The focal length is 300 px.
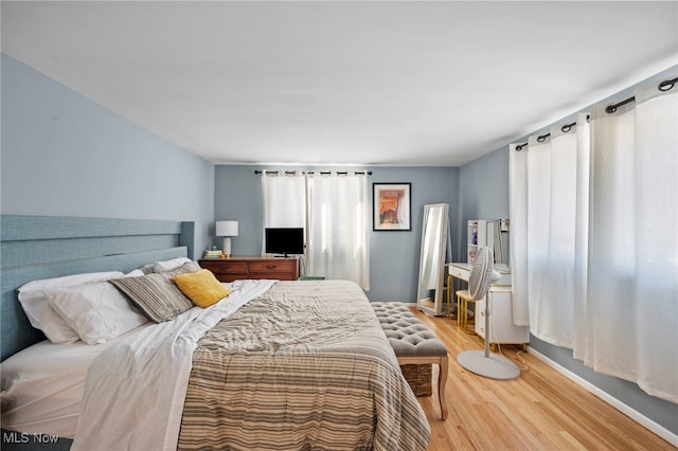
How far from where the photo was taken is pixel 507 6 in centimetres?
143

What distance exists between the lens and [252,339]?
1835mm

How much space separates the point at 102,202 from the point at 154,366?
5.59 ft

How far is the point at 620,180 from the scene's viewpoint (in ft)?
7.19

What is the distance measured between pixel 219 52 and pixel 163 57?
37 centimetres

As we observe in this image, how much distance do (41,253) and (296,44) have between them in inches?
83.0

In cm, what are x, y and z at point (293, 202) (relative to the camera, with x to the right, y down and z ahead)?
(-75, -38, 504)

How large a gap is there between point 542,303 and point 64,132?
430cm

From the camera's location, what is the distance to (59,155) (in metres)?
2.14

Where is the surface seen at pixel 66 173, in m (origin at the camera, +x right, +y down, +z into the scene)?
(-1.98, -0.38, 2.19)

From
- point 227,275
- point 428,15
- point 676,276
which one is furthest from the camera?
point 227,275

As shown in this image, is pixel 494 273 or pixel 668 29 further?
pixel 494 273

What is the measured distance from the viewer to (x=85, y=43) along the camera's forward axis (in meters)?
1.72

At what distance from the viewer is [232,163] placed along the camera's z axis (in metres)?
4.99

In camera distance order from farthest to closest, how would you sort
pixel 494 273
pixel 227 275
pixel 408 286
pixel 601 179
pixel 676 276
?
pixel 408 286 → pixel 227 275 → pixel 494 273 → pixel 601 179 → pixel 676 276

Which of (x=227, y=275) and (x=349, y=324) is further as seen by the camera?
(x=227, y=275)

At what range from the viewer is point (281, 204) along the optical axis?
504 centimetres

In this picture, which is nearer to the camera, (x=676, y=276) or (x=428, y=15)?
(x=428, y=15)

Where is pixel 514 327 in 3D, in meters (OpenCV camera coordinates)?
(1.98, 1.15, 3.40)

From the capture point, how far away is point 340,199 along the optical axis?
5.05 metres

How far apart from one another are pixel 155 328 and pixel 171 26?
176cm

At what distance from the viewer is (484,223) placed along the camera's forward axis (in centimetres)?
420

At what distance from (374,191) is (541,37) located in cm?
360
